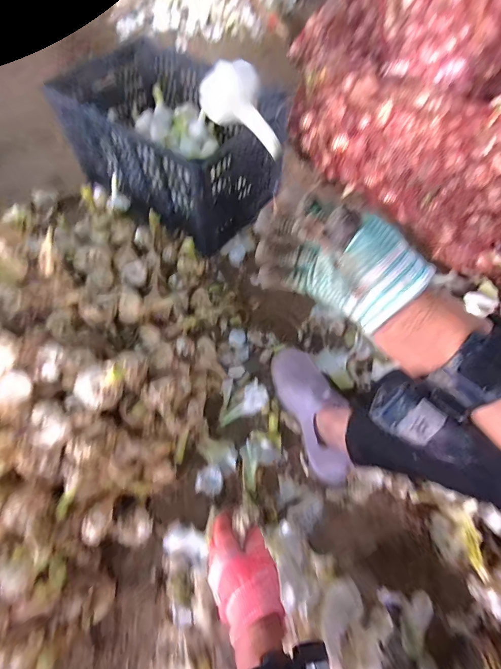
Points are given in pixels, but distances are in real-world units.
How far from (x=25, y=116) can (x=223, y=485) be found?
1140mm

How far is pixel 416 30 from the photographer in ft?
2.448

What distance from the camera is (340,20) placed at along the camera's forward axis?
0.978 m

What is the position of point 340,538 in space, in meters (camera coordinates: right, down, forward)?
(0.144, 0.325, 0.496)

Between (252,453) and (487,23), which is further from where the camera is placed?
(487,23)

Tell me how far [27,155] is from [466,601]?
1.406 m

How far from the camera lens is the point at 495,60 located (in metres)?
0.761

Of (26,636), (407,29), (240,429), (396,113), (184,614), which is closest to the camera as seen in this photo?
(26,636)

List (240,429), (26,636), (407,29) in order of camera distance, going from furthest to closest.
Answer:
(407,29) > (240,429) > (26,636)

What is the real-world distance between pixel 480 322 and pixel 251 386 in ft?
1.359

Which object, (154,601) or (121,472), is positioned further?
(154,601)

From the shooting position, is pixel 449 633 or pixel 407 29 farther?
pixel 407 29

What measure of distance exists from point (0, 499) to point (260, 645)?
12.64 inches

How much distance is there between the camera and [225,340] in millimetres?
630

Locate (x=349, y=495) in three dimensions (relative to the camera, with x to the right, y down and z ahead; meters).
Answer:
(0.163, 0.265, 0.513)

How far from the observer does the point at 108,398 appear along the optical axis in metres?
0.384

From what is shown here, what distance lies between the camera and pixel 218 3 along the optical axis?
3.886 feet

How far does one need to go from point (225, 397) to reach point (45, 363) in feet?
0.945

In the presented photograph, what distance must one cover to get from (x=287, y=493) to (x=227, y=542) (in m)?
0.182

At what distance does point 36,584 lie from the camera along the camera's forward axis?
1.264 ft

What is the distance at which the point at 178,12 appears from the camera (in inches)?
47.02

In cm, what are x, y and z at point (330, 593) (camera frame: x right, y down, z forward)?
(10.5, 33.9, 40.7)

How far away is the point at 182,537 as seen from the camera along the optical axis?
473 millimetres
